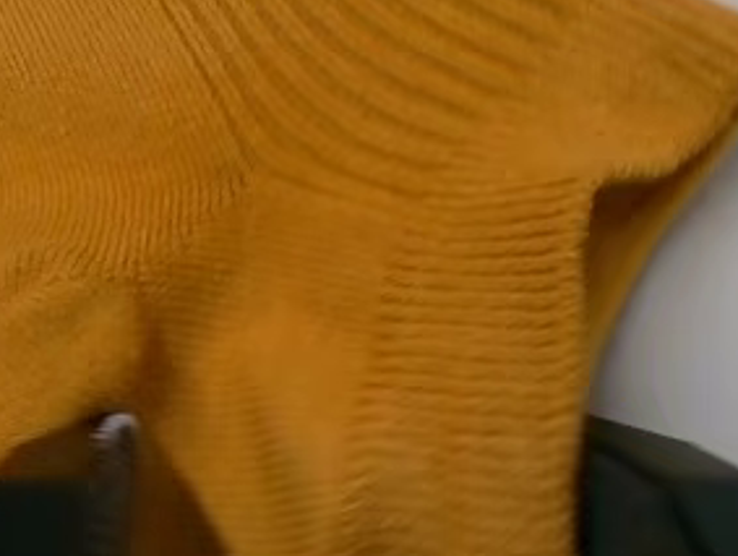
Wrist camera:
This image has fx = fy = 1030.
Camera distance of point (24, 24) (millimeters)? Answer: It's roughly 144 millimeters from the lens.
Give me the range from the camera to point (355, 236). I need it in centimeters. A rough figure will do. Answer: About 11 centimeters from the camera.
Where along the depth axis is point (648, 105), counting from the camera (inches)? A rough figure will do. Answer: The depth is 4 inches.
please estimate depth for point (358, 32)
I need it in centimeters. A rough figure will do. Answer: The depth is 12 centimeters.
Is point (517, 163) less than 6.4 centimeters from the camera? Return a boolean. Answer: False
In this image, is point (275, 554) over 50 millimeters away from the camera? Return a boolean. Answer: True
